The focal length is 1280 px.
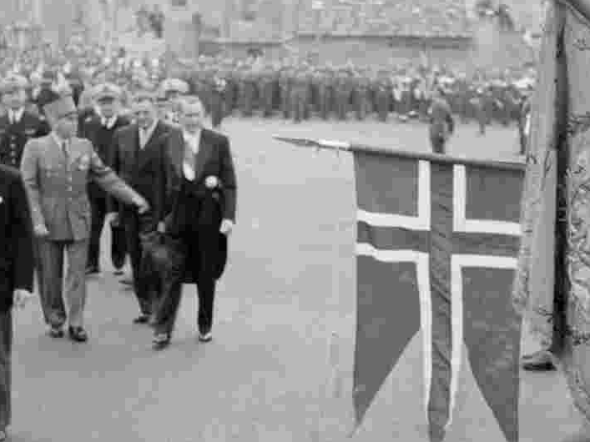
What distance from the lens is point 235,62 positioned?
1700 inches

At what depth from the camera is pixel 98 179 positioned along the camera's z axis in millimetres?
10154

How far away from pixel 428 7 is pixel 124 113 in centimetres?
2699

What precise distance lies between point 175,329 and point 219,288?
68.7 inches

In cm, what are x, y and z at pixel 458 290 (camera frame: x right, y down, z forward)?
(72, 31, 561)

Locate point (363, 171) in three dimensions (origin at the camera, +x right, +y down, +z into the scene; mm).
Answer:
(303, -220, 5676)

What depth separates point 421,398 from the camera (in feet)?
26.6

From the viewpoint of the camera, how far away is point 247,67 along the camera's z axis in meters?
40.9

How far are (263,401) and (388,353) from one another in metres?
2.48

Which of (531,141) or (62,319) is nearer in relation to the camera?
(531,141)

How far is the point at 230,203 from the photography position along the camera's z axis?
9737mm

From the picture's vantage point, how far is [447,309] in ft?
18.6

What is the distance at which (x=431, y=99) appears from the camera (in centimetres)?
3836

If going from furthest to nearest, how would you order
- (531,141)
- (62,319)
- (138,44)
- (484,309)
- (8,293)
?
(138,44), (62,319), (8,293), (484,309), (531,141)

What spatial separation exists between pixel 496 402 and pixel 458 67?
142 ft

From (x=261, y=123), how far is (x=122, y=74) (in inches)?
208

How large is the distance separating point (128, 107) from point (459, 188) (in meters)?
9.58

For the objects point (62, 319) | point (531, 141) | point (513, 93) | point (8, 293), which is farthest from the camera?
point (513, 93)

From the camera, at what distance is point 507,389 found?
5.64 metres

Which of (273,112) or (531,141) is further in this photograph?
(273,112)

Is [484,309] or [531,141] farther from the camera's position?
[484,309]

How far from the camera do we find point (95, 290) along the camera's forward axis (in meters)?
12.0

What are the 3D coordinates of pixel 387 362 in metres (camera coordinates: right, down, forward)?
(0.42, 0.64, 5.83)
